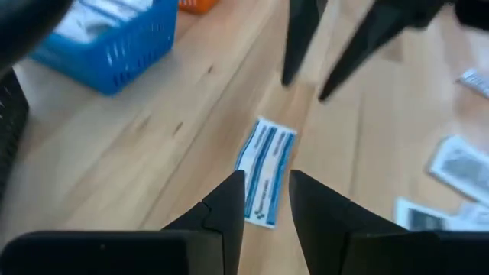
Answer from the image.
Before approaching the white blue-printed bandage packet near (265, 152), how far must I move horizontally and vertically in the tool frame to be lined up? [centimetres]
right 0.5 centimetres / down 2.1 centimetres
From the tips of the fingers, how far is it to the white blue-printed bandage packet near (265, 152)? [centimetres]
8.8 centimetres
